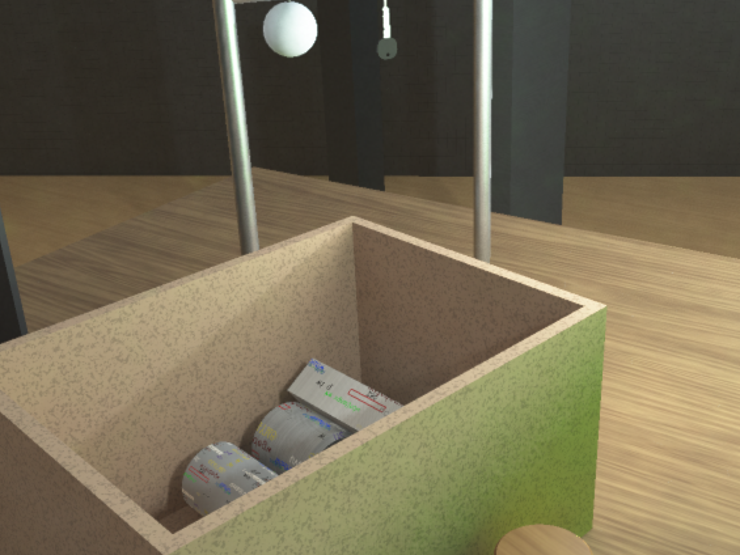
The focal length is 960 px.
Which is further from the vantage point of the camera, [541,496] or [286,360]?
[286,360]

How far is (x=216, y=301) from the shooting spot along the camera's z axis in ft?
2.790

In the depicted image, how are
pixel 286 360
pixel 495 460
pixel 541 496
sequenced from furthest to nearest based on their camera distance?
pixel 286 360, pixel 541 496, pixel 495 460

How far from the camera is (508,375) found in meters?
0.681

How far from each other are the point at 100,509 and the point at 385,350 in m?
0.441

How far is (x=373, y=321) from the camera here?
961mm

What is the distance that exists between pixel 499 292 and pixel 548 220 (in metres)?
1.903

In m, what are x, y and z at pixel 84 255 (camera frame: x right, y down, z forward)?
(-0.432, -0.033, 1.467)

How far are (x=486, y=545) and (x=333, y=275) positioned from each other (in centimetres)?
32.2

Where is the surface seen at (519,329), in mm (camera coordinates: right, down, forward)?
(127, 44, 811)

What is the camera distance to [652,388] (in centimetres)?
104.7

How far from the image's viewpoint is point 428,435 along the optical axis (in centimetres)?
63.6

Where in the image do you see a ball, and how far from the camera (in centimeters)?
(290,29), 100.4 centimeters

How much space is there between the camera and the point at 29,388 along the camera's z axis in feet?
2.459

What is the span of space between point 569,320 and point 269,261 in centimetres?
29.0

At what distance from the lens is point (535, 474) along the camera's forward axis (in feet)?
2.444

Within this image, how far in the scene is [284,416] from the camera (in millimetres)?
890
